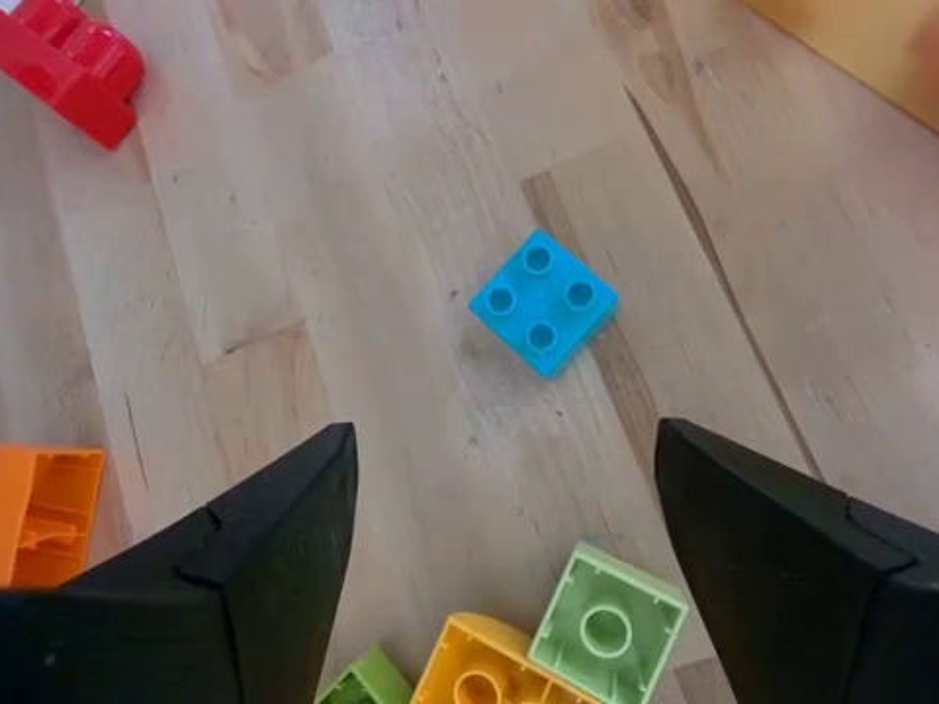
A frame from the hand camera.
Input: If the orange block @ x=6, y=538's image x-coordinate (increasing rightward) were mistakenly reported using the blue block @ x=546, y=304's, would the value be too large or too small?
Output: Too large
Input: If you scatter-plot the objects' pixel coordinates on matplotlib's default y-up axes without inverting them, which of the blue block @ x=546, y=304 or the pale green block @ x=611, y=624 is plotted higher?
Output: The pale green block
Input: In a left-right flipped copy of this picture, which side would the orange block @ x=6, y=538 be on relative to the blue block @ x=546, y=304, left or right?
Output: Right
Input: If you pan a magnifier downward starting at the photo's top edge, which of the red block @ x=55, y=49 or the orange block @ x=6, y=538 does it pass over first?
Output: The red block
Input: From the wrist camera's view, if the gripper slides right, is it moving toward or away from the red block @ x=55, y=49?
Output: Away from
Input: If this image were displayed mirrored, would the pale green block @ x=611, y=624 show up on the right or left half?
Output: Left
